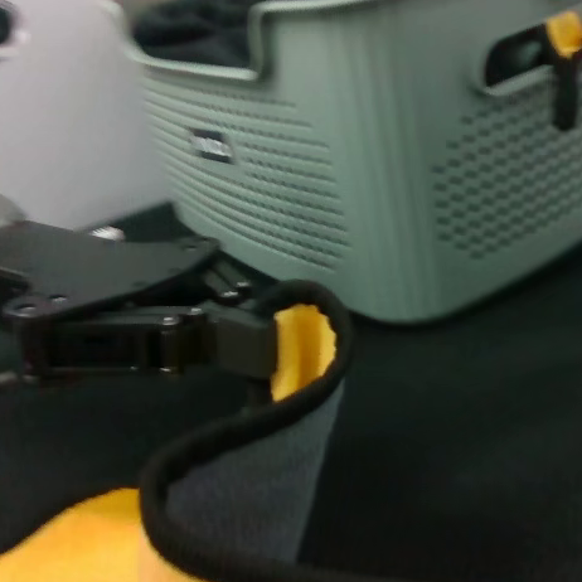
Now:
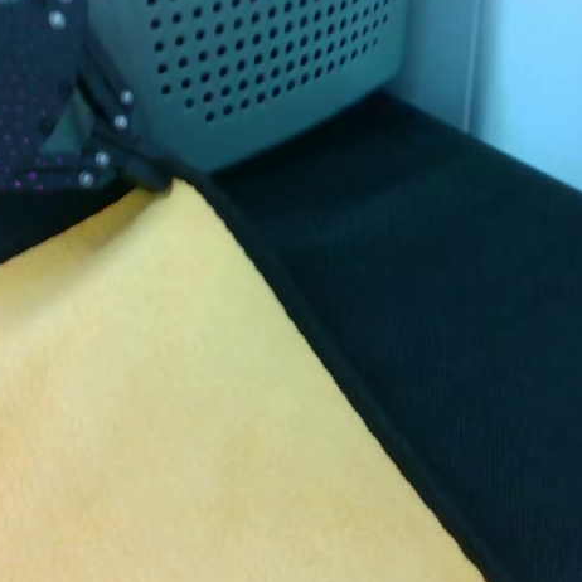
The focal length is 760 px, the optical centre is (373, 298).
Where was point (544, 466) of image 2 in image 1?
out of view
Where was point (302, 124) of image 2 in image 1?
[550, 253]
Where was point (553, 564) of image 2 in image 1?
out of view
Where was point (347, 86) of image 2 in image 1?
out of view
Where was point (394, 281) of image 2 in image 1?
out of view
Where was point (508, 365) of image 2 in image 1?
out of view
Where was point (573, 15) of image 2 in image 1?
out of view
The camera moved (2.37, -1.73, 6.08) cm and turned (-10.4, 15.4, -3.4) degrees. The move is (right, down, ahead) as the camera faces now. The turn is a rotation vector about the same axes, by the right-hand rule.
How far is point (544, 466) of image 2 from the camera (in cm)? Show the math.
Same point in image 1: out of view, so can't triangulate
Depth ≈ 25.9 cm
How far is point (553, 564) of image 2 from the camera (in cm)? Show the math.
Same point in image 1: out of view, so can't triangulate
Depth ≈ 23.1 cm
